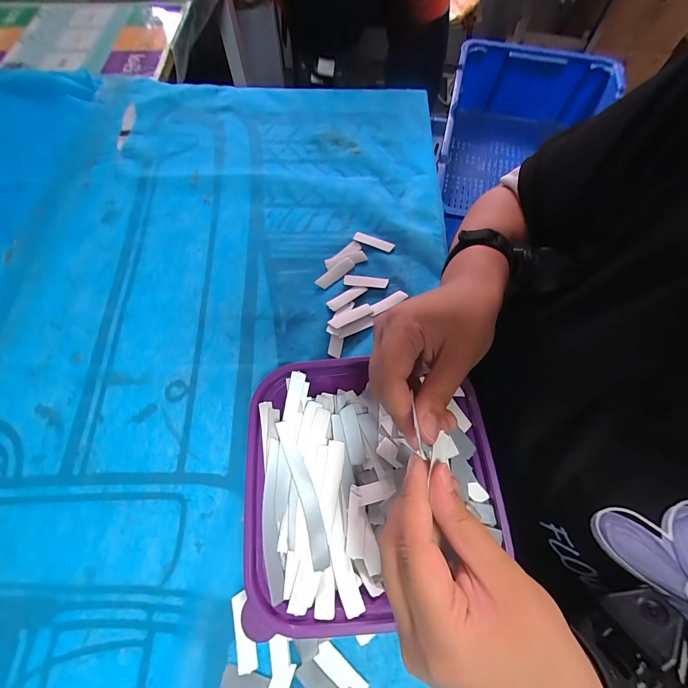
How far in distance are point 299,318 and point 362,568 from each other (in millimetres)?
222

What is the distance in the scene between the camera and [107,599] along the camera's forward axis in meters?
0.24

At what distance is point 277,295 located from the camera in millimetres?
343

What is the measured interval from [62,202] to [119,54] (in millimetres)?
309

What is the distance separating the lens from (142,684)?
8.84 inches

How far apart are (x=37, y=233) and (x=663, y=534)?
24.45 inches

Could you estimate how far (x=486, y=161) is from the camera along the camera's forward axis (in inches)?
40.99

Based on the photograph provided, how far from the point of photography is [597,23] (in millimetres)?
1528

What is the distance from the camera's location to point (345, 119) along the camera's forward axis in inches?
17.71

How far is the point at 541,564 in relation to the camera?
23.8cm

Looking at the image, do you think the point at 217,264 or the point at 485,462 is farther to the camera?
the point at 217,264

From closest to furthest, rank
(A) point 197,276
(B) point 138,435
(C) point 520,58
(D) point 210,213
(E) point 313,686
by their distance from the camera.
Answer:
1. (E) point 313,686
2. (B) point 138,435
3. (A) point 197,276
4. (D) point 210,213
5. (C) point 520,58

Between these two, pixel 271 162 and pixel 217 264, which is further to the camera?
pixel 271 162

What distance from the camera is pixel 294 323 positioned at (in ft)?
1.08

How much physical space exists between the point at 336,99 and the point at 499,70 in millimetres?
938

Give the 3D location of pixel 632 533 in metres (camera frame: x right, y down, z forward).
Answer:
(0.167, 0.110, 0.185)

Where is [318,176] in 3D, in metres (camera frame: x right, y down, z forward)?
(-0.033, -0.215, 0.410)

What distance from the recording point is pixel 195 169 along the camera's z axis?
410 millimetres

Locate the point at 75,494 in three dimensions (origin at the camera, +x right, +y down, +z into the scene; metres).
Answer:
(-0.229, 0.128, 0.272)

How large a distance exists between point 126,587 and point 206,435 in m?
0.12

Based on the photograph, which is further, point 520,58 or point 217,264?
point 520,58

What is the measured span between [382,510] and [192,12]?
0.84m

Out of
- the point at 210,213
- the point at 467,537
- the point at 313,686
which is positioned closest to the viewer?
the point at 467,537
